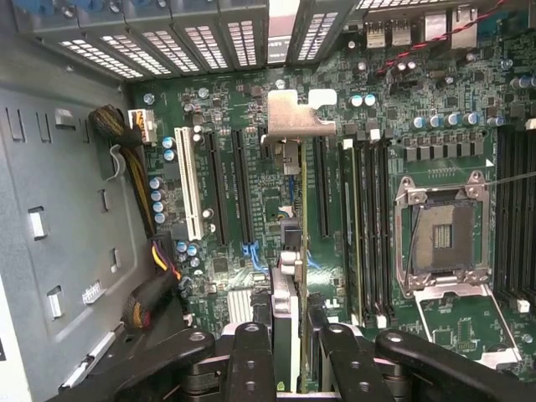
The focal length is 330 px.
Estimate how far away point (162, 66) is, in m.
0.215
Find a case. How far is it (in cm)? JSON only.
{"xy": [76, 252], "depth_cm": 17.1}
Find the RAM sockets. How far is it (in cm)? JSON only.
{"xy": [373, 226], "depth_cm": 26.2}
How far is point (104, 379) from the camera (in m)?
0.083
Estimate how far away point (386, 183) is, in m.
0.255
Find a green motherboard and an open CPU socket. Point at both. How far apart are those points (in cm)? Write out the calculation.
Green motherboard: pixel (435, 110), depth ≈ 25.0 cm
Open CPU socket: pixel (440, 234), depth ≈ 26.4 cm
Gap in the image plane ≈ 9.7 cm
Depth gap = 26.4 - 25.0 = 1.4 cm
Total distance = √(gap in the image plane² + depth gap²) = √(9.7² + 1.4²) = 9.8 cm
